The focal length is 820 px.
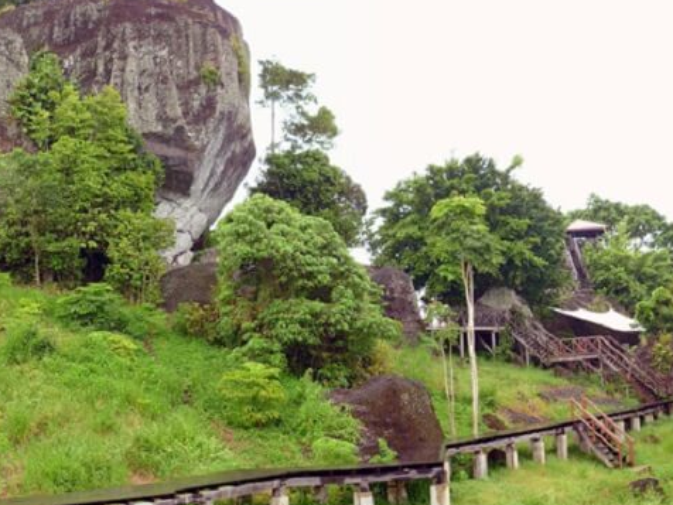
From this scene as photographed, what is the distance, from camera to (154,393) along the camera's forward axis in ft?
61.9

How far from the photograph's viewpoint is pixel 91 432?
16.0 m

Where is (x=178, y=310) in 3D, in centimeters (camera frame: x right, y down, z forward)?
(-463, 170, 2387)

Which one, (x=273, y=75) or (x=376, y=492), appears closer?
(x=376, y=492)

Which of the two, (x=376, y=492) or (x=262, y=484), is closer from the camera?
(x=262, y=484)

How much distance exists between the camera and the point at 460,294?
116 ft

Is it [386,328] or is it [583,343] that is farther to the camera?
[583,343]

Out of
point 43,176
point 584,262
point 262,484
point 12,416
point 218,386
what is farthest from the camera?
point 584,262

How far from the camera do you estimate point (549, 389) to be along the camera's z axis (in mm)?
29827

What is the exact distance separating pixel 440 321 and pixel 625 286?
62.6ft

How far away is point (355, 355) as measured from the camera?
2181 cm

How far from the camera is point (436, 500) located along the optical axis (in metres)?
14.3

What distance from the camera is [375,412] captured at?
19406 millimetres

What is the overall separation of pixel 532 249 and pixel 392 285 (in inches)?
334

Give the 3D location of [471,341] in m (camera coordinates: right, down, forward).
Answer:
(3.98, 2.64, 24.36)

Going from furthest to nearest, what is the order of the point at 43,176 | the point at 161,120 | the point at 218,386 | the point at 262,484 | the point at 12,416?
the point at 161,120
the point at 43,176
the point at 218,386
the point at 12,416
the point at 262,484

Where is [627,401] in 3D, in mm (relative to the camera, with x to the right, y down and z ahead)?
(10717, 5499, 30610)

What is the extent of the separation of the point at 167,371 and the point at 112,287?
4502 mm

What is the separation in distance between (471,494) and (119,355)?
9.18 m

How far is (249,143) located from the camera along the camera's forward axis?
111ft

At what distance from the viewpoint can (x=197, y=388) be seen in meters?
20.0

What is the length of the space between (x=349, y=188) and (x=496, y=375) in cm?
1107

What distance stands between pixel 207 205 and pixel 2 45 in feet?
31.5
